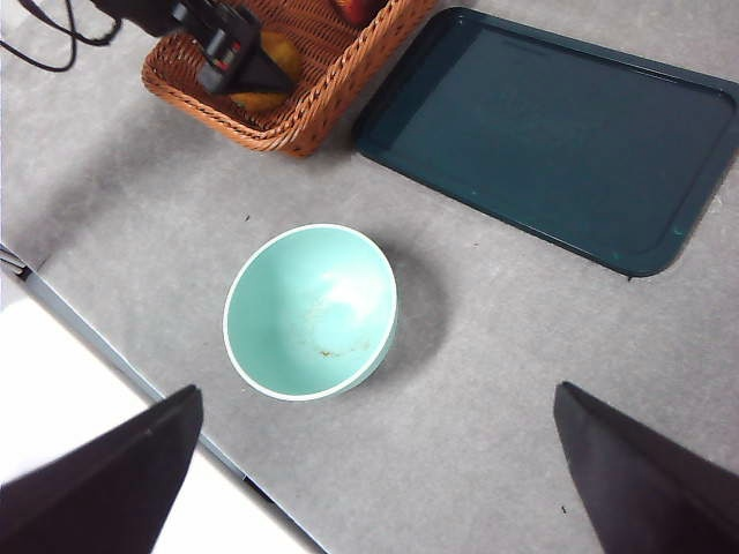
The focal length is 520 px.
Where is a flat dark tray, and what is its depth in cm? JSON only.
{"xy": [554, 132], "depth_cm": 39.5}
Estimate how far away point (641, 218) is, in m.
0.351
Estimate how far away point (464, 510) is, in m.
0.317
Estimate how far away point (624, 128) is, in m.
0.380
